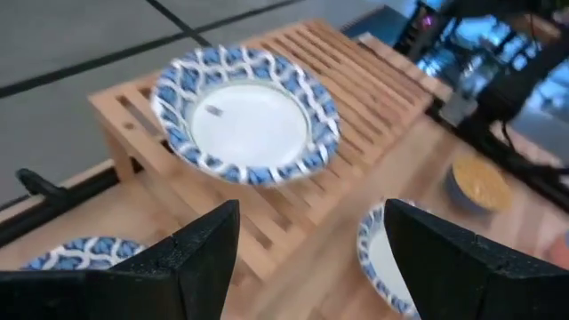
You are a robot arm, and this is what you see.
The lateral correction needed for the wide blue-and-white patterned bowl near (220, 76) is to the left.
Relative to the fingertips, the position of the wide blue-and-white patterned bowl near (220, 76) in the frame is higher.
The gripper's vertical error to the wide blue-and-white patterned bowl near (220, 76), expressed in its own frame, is 37mm up.
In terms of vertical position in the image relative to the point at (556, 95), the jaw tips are further down.
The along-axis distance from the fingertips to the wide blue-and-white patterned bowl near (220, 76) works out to 227mm.
